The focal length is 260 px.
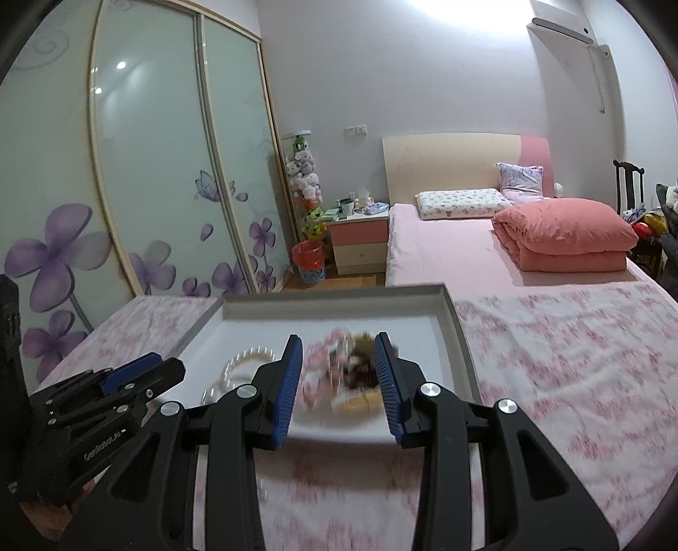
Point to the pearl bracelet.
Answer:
(250, 354)

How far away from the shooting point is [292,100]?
1.832 metres

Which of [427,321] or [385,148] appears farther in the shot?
[385,148]

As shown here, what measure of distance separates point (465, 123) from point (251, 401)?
223.1 centimetres

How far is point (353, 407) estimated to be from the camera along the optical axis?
0.631 ft

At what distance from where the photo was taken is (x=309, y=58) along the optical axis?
162.5cm

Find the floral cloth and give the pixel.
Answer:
[571,360]

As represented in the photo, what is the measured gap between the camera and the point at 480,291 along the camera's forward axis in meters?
0.852

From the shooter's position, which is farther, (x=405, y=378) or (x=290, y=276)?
(x=290, y=276)

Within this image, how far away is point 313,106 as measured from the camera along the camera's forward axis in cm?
182.7

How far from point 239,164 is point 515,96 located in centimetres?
222.7

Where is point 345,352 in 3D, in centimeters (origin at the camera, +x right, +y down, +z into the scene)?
(0.6, 6.5, 21.7)

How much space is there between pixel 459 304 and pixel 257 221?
5.456 feet

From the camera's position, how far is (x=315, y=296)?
34.8 cm

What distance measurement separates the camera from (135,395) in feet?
0.337

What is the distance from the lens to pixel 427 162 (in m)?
1.797

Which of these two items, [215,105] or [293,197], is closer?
[215,105]

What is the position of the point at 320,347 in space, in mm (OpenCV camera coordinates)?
(-19, 76, 268)

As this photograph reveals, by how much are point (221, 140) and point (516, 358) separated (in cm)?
170.2
